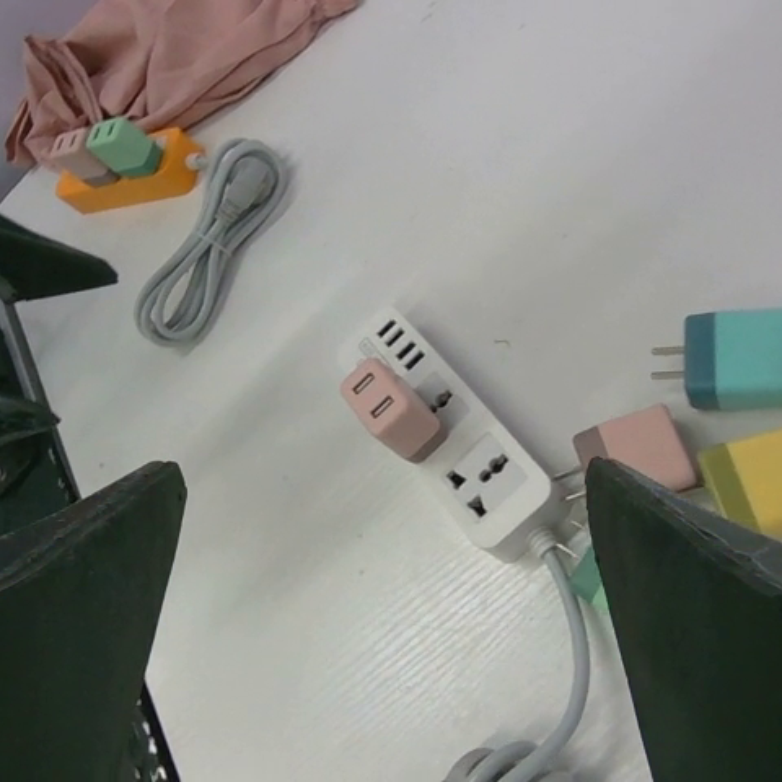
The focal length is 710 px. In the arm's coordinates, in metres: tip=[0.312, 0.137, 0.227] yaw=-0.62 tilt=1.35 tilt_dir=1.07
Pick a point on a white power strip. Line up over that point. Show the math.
White power strip: at (494, 487)
Spot straight below the gripper: (601, 607)
Error right in the picture ~ -0.039 m
Error up in the picture ~ 0.056 m
Picture right, in the arm's axes = (cos(yaw), sin(yaw)) = (cos(-0.62), sin(-0.62)) = (0.814, -0.581)
Picture up, in the arm's axes = (-sin(yaw), cos(yaw)) = (0.581, 0.814)
Move = error right * picture right + error up * picture up = -0.039 * (0.814, -0.581) + 0.056 * (0.581, 0.814) = (0.001, 0.068) m
New position = tip + move = (0.312, 0.137) + (0.001, 0.068) = (0.313, 0.205) m
Length of the move = sqrt(0.001**2 + 0.068**2) = 0.068 m
Lined up to begin with (within 0.02 m)? 0.068 >= 0.02, so no
